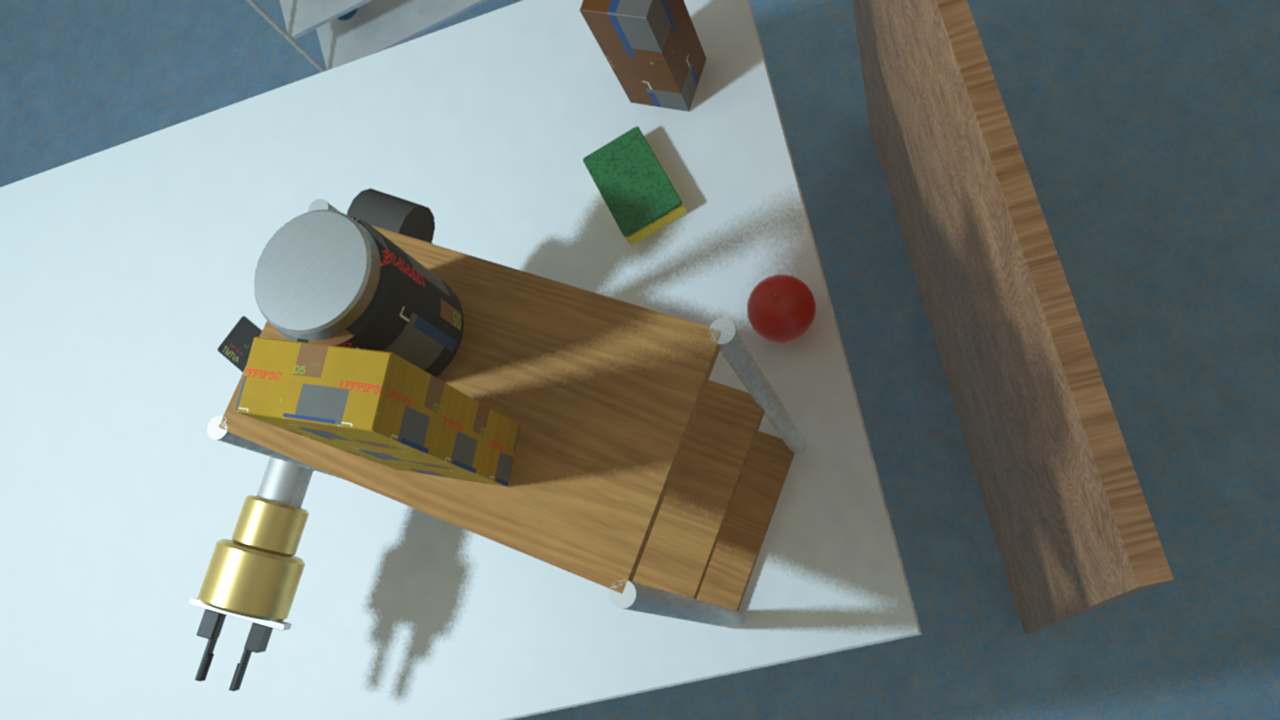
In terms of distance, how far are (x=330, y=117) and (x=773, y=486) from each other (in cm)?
75.2

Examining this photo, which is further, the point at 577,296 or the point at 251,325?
the point at 251,325

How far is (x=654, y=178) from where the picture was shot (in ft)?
3.771

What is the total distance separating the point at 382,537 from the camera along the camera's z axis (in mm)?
1152

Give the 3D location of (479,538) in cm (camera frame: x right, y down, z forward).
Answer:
(-17.4, 19.3, 112.0)

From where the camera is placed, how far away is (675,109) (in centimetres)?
119.9

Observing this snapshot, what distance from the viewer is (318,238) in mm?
642

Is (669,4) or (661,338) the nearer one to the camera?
(661,338)

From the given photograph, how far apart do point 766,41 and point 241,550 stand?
4.386ft

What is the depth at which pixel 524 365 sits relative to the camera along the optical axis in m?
0.727

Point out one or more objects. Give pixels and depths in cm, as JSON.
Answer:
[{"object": "jar", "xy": [356, 291], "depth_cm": 62.3}]

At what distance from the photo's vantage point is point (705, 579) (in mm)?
1031

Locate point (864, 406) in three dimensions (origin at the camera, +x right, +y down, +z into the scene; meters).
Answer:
(0.358, 0.074, 1.653)

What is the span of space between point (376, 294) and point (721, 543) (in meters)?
0.518

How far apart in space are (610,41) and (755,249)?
0.880 ft

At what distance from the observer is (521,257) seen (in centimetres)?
120.2

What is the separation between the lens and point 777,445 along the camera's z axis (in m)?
1.048

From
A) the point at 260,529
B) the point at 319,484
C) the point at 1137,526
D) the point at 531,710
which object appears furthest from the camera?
the point at 319,484
